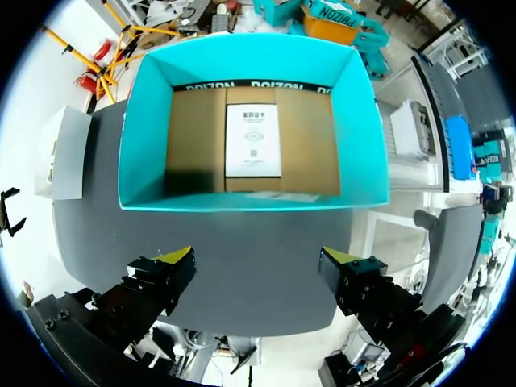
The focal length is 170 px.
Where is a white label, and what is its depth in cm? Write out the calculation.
Location: (253, 155)
Endpoints: (226, 140), (279, 140)
Size in the image = 279 - 226 = 53 px
Actual size ≈ 11.2 cm
Distance = focal length · actual size / size in the image = 170 · 11.2 / 53 = 35.9 cm
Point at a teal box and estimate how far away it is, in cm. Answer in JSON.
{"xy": [176, 66], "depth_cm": 24.8}
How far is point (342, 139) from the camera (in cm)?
32.0
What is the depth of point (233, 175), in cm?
34.6
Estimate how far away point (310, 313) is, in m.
0.356
